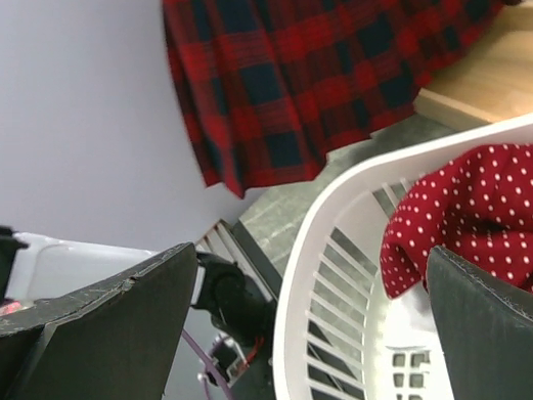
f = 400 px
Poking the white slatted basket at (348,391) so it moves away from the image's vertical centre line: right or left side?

left

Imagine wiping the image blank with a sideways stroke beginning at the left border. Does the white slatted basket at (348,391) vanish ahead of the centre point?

no

